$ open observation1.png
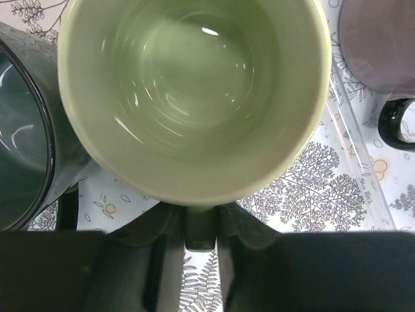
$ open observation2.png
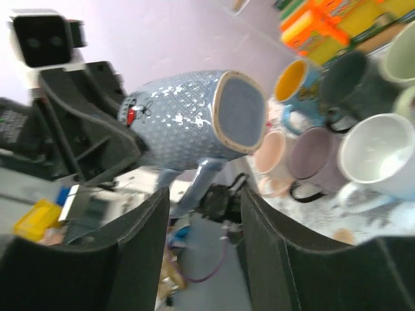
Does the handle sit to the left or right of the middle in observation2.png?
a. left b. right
b
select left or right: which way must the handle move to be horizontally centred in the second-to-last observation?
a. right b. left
b
